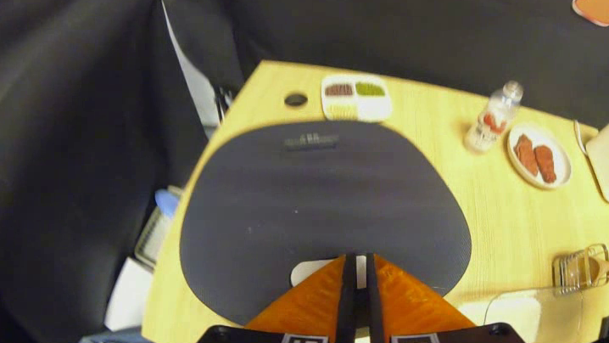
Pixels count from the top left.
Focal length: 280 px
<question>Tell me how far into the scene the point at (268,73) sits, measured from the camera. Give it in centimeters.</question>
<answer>About 68.9 centimeters from the camera.</answer>
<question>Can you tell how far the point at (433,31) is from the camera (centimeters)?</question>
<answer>Estimated at 50.4 centimeters.</answer>
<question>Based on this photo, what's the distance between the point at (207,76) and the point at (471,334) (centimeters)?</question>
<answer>119.2 centimeters</answer>
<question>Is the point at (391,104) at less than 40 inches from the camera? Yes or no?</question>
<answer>yes</answer>
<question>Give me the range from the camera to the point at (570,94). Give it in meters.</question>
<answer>It's 0.445 meters away.</answer>
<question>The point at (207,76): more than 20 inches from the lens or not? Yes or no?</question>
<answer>yes</answer>
